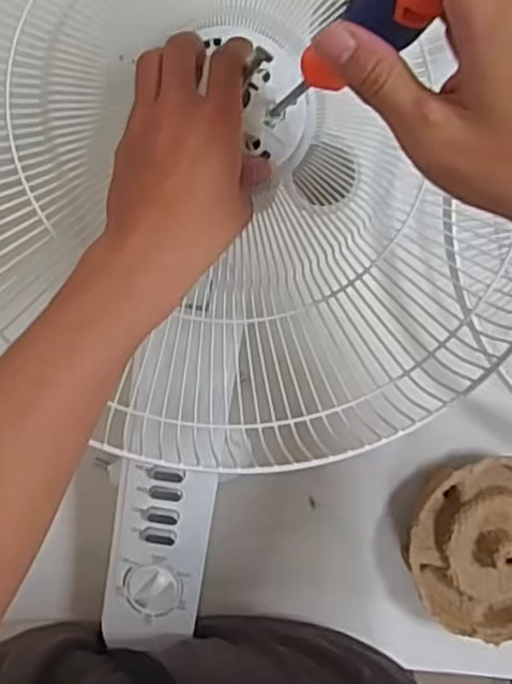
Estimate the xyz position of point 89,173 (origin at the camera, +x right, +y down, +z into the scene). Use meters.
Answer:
(-0.104, -0.104, 0.428)

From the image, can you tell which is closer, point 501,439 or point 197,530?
point 197,530

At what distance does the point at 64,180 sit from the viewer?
426mm

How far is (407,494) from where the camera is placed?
69.6 cm

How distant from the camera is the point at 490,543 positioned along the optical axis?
67.2 centimetres

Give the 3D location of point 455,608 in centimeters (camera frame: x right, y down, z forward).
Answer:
(17.4, 23.5, 69.2)

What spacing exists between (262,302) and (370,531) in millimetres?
287

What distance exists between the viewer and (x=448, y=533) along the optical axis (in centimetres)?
67.4

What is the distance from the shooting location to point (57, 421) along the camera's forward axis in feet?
1.084

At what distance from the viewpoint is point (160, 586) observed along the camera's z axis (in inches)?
22.45

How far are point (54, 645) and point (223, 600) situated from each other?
6.27 inches

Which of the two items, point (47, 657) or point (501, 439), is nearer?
point (47, 657)

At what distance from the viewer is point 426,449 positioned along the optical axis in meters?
0.690

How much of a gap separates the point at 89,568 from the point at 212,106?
0.431 meters

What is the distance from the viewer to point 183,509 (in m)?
0.553

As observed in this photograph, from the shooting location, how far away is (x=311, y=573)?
688 mm

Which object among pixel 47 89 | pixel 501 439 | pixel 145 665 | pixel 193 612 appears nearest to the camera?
pixel 47 89

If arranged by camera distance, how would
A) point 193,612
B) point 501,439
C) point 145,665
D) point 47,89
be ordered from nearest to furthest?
point 47,89 → point 145,665 → point 193,612 → point 501,439

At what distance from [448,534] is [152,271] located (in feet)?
1.427

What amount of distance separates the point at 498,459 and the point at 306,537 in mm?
183

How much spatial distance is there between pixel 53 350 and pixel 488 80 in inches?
8.67

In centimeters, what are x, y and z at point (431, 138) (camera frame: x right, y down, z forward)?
(6.7, -8.0, 28.3)

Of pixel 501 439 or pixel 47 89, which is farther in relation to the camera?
pixel 501 439
